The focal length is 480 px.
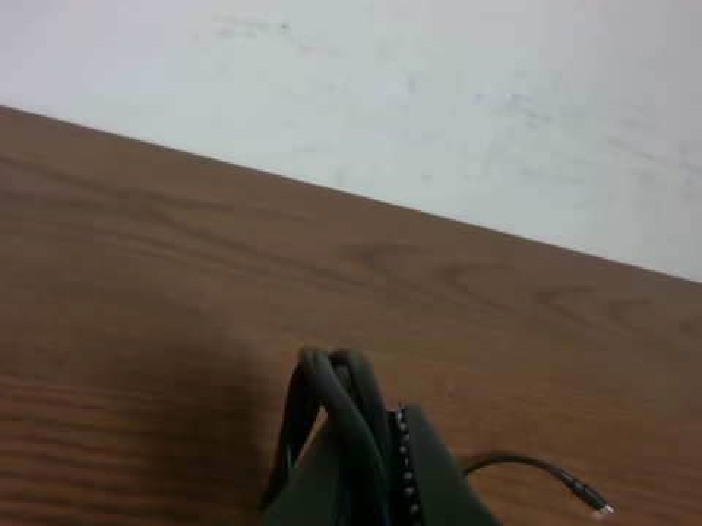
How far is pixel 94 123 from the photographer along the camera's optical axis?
18.19 inches

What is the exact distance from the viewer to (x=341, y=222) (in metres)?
0.476

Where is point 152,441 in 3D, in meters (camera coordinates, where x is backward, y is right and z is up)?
(-0.270, -0.110, -0.100)

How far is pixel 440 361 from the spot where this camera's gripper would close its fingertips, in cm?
29.4

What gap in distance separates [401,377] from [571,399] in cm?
15.5

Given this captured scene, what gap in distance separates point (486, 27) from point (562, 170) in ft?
0.595

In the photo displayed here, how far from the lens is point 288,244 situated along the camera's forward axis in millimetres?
427

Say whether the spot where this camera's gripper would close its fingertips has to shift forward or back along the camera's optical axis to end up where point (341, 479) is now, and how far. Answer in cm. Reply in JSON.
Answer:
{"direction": "back", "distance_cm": 2.5}

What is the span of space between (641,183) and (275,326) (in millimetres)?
437

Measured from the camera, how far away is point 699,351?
0.502 meters

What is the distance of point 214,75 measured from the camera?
433 millimetres

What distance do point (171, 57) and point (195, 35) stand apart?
30 mm

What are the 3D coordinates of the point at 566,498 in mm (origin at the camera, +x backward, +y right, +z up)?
(-318, 149, -163)

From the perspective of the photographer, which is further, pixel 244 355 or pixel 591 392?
pixel 591 392

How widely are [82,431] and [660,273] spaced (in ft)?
2.168

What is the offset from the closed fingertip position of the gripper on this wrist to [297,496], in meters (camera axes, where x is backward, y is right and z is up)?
(0.034, -0.011, 0.004)

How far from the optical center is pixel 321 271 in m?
0.415

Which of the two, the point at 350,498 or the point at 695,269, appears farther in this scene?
the point at 695,269

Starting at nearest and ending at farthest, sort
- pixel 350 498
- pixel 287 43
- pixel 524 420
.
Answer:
1. pixel 350 498
2. pixel 524 420
3. pixel 287 43

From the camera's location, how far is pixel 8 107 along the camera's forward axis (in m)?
0.450

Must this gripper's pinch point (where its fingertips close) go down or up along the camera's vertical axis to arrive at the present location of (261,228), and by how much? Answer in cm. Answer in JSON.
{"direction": "up", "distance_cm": 6.5}

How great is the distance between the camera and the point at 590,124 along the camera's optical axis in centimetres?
47.0

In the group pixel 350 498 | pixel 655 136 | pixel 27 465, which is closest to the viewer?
pixel 350 498

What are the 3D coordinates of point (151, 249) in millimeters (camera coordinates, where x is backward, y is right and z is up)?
(-376, -154, 11)

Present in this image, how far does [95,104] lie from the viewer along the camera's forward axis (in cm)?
45.0

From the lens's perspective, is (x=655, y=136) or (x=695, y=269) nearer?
(x=655, y=136)

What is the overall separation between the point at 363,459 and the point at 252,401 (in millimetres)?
247
